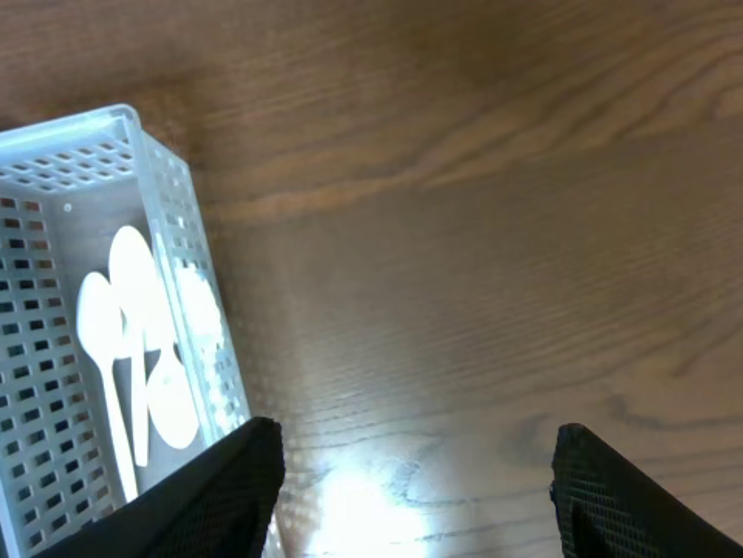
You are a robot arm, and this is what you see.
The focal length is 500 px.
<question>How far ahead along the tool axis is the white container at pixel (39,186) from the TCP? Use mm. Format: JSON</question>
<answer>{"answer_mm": 254}</answer>
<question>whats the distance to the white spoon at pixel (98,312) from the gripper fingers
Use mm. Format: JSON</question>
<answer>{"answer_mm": 336}</answer>
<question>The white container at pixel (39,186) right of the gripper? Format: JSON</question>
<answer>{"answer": false}</answer>
